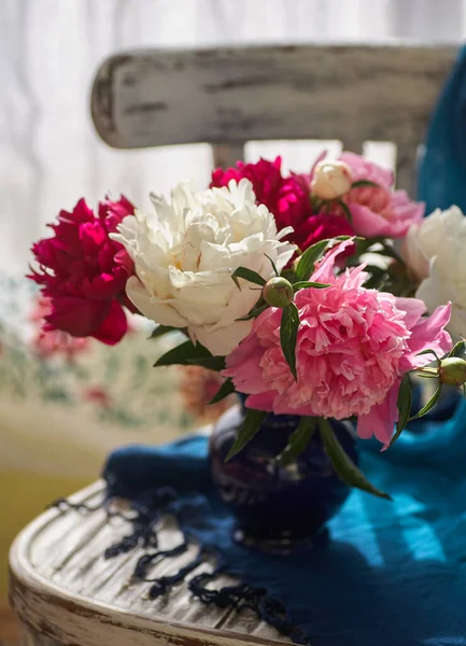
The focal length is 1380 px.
Is the pink peony flower at x=339, y=352 more in the foreground than the point at x=389, y=519? Return a boolean.
Answer: True
How long would a straight line from the red peony flower at x=86, y=272 to the pink peony flower at x=339, y=352 be? Round it.
Answer: About 22 cm
Need to know how much deeper the blue ceramic vase at x=274, y=486 is than the white peony flower at x=202, y=260. Round it.
Answer: About 21 cm
The chair backrest — depth? Round it.
Answer: About 166 cm
